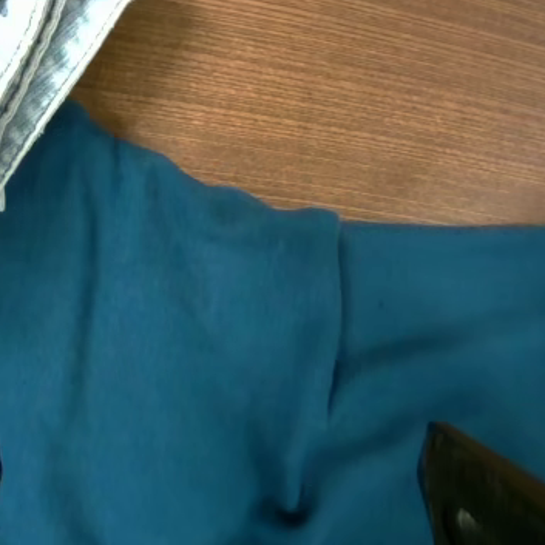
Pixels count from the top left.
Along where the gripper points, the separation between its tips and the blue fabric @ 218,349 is five inches.
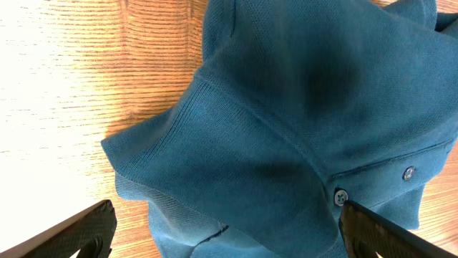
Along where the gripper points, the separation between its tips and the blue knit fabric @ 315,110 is two inches.
